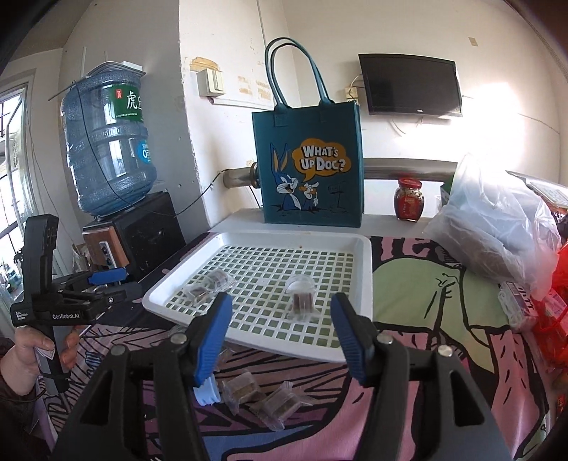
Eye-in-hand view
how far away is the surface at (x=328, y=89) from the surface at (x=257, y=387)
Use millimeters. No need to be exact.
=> Approximately 1700 mm.
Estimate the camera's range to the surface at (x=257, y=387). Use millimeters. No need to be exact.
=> 174 mm.
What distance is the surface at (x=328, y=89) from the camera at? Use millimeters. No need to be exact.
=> Somewhere near 1285 mm.
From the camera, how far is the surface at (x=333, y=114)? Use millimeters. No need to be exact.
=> I'd estimate 420 mm.
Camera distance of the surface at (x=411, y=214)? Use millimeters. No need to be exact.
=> Depth: 476 mm.
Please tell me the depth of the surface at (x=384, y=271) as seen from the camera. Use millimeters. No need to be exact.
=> Close to 326 mm.
